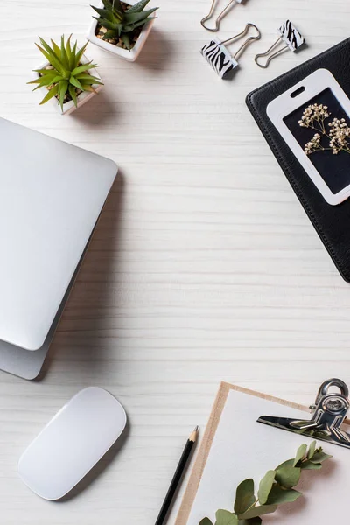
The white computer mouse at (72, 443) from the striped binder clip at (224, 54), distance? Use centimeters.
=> approximately 37.2 cm
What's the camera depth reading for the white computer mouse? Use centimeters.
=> approximately 76.2 cm
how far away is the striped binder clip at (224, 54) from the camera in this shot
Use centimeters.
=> approximately 77.6 cm
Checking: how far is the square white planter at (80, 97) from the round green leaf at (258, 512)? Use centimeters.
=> approximately 39.4 cm
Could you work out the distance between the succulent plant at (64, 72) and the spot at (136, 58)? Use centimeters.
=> approximately 7.1 cm
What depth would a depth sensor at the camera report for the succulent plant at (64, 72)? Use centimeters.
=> approximately 74.1 cm
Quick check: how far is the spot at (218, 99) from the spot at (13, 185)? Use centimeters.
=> approximately 21.1 cm
